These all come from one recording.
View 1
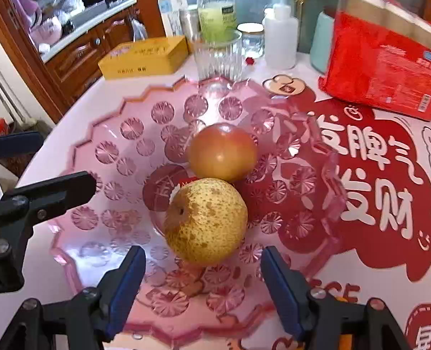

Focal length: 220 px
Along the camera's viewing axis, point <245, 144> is 20 centimetres out.
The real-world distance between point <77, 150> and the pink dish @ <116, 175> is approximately 6 centimetres.
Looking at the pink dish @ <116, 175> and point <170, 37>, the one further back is point <170, 37>.
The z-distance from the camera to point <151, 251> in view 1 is 20 centimetres.
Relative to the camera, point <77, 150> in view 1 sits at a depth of 21 centimetres.
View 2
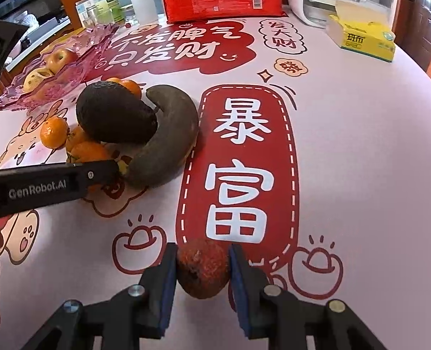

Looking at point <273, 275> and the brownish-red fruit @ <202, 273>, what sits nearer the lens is the brownish-red fruit @ <202, 273>.
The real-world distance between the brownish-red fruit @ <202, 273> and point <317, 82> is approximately 27 centimetres.
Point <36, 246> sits 15 centimetres from the camera.
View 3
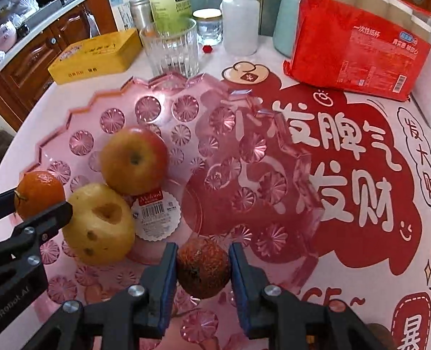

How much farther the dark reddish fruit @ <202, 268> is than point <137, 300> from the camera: 3 centimetres.
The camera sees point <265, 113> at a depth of 18 centimetres.
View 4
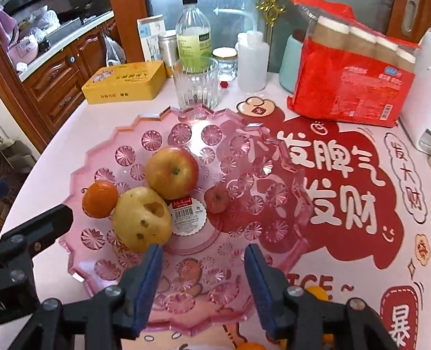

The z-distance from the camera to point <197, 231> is 26 centimetres.
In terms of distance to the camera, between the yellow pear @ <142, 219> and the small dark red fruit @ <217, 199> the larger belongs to the small dark red fruit.
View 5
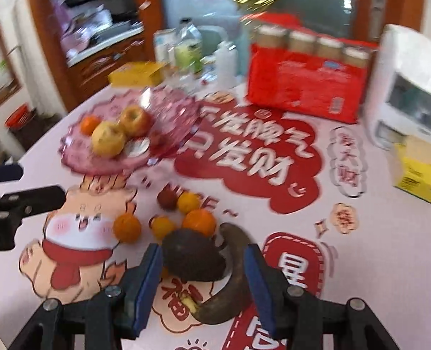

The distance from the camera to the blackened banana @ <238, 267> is 23 centimetres.
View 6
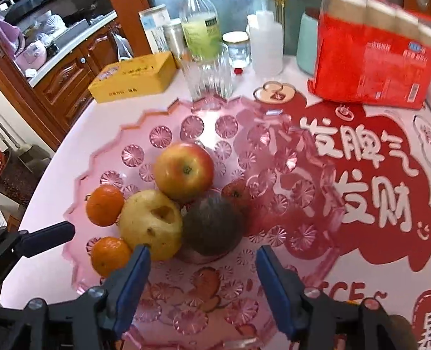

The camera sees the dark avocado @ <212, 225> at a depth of 19 centimetres.
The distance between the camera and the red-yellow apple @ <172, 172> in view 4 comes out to 25 centimetres.
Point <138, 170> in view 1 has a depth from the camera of 25 centimetres.
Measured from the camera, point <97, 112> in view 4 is 42 centimetres away.
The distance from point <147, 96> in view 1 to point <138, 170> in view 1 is 9 centimetres.
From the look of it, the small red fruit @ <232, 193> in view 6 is 23 centimetres from the camera.
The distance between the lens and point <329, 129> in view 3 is 26 centimetres.
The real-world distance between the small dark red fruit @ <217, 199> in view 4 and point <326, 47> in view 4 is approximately 29 centimetres.
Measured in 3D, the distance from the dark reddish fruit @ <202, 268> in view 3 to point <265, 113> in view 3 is 14 centimetres.
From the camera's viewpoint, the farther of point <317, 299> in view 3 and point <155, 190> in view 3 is point <155, 190> in view 3.
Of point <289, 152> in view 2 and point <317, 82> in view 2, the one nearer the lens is point <289, 152> in view 2.
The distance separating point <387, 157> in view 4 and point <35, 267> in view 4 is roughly 65 centimetres.
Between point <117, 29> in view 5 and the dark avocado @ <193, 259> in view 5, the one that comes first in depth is the dark avocado @ <193, 259> in view 5.
